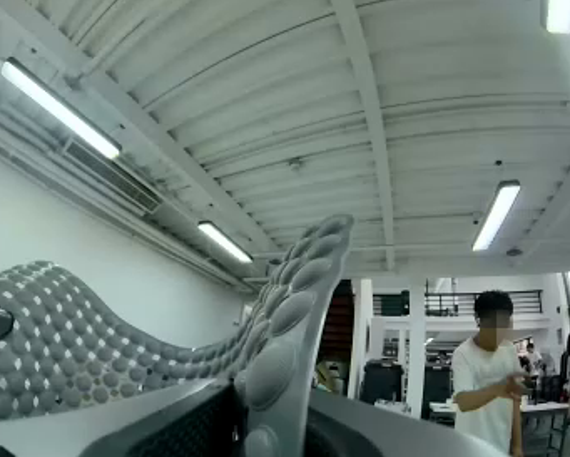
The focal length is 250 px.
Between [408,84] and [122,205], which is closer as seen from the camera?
[408,84]

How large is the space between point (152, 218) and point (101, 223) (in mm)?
765

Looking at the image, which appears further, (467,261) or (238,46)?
(467,261)

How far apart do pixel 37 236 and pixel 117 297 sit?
4.358ft

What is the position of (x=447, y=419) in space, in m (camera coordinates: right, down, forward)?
(2.219, 2.371, 2.563)

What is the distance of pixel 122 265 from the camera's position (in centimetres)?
305.9

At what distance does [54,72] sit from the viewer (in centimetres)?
137.0

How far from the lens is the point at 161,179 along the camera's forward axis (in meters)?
2.635

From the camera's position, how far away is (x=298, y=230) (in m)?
3.450

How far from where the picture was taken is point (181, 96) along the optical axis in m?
1.713

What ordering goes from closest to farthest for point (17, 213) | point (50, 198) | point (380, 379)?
point (17, 213) < point (50, 198) < point (380, 379)

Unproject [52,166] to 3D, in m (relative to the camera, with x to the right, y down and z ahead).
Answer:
(-2.332, -0.705, 1.920)

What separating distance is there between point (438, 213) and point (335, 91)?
74.33 inches

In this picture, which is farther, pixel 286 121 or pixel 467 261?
pixel 467 261

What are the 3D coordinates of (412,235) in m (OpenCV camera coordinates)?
(1.646, 0.067, 3.197)

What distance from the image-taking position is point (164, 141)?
2.005 meters

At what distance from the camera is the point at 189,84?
63.36 inches

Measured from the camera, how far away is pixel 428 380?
3083mm

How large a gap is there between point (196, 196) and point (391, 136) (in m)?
2.159

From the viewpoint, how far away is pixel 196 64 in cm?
149.3

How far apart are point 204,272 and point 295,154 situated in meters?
3.267

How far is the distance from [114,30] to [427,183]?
2.807 m

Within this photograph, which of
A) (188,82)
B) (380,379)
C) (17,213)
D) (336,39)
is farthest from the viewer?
(380,379)
